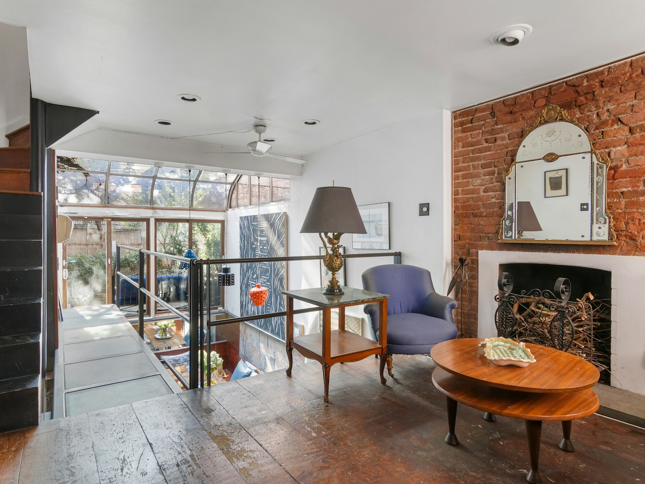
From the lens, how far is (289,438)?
1.94 meters

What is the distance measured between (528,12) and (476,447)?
7.98ft

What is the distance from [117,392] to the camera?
257cm

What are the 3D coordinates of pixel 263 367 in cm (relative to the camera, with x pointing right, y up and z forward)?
(-114, -240, 689)

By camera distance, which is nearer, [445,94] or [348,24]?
[348,24]

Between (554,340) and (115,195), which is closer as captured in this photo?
(554,340)

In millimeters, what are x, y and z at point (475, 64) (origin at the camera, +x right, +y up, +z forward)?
(1145, 1329, 2744)

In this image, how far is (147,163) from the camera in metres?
4.63

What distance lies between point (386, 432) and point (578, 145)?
8.61 feet

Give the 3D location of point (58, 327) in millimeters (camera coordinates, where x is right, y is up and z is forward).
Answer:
(-3045, -982, 4079)

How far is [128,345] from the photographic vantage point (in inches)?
144

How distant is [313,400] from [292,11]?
241 centimetres

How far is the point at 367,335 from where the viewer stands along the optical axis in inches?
181

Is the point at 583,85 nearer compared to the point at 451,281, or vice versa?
the point at 583,85

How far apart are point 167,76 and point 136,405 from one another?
2.46m

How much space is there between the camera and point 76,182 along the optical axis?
6.77 meters

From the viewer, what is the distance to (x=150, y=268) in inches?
294

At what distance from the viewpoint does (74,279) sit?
22.6ft

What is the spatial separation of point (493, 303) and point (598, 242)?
3.24 feet

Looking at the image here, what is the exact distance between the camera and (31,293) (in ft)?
7.11

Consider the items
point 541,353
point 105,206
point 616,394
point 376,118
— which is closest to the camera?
point 541,353

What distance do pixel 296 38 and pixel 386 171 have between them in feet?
7.31

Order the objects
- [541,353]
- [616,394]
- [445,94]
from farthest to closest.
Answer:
[445,94] > [616,394] > [541,353]
